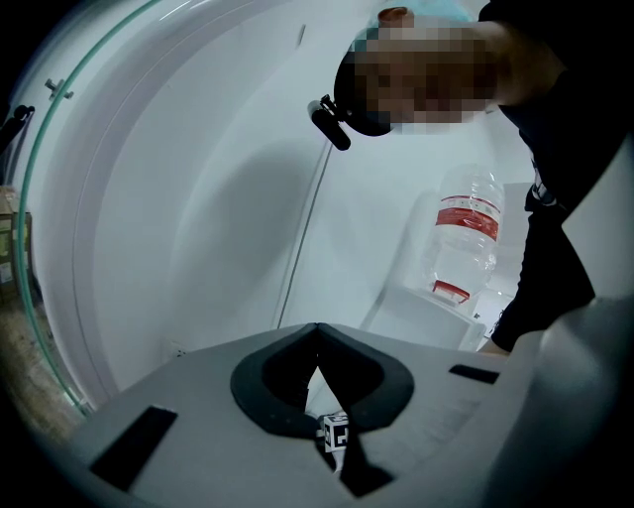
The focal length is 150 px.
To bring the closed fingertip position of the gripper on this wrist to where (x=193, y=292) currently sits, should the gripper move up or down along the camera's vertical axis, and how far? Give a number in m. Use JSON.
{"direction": "down", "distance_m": 0.047}

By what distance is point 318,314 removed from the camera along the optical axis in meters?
0.410

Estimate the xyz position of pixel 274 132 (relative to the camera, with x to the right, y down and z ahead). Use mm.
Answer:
(-105, -298, 304)

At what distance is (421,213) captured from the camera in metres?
0.468

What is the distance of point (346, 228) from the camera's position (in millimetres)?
395

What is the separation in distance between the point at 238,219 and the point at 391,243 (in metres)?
0.441

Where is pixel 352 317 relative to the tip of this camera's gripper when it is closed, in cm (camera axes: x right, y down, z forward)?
(10.2, 15.5, 33.6)

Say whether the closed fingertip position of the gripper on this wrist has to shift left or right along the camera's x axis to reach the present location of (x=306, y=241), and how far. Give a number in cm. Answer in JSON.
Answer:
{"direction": "left", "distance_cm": 3.5}

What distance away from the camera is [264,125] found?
0.962 ft

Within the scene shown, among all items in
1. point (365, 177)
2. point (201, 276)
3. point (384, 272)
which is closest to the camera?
point (201, 276)

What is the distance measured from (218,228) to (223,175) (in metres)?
0.126

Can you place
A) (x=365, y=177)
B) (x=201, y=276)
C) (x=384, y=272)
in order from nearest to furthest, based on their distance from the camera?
(x=201, y=276) → (x=365, y=177) → (x=384, y=272)

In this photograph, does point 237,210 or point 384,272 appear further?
point 384,272

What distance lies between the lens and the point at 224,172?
11.40 inches

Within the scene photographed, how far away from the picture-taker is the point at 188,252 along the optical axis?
0.293m

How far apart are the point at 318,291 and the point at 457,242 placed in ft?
1.424

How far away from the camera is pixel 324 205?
1.211 ft

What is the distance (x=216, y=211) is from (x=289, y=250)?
0.198m

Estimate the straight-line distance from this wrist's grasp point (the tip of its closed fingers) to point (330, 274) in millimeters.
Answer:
293

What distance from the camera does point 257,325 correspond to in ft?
1.212

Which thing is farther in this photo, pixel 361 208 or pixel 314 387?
pixel 314 387

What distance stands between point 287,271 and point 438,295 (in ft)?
1.357

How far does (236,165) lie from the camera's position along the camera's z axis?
0.295 metres

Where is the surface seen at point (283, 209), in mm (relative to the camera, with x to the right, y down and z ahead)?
(-81, -102, 345)

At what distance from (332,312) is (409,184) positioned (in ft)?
1.611

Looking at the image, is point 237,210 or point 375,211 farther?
point 375,211

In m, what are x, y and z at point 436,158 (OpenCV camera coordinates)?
(0.503, -0.399, 0.470)
